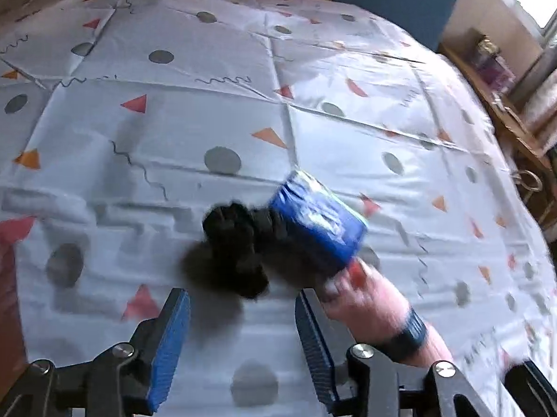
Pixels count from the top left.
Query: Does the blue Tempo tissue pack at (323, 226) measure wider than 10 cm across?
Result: No
